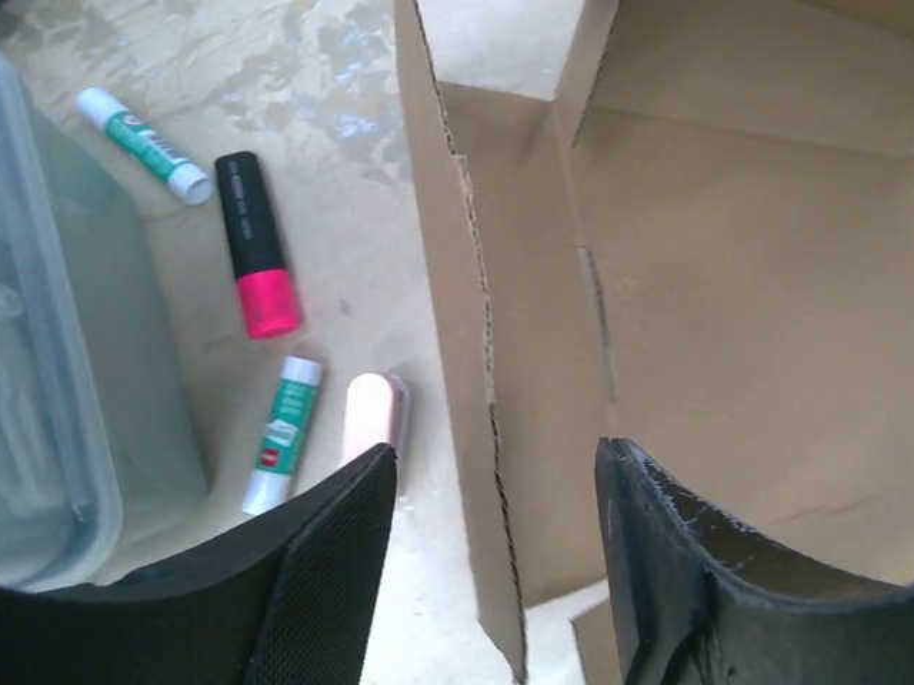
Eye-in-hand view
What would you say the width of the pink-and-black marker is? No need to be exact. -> 26 mm.
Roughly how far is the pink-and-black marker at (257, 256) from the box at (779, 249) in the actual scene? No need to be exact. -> 271 mm.
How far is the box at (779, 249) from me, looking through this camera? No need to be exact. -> 308 mm.
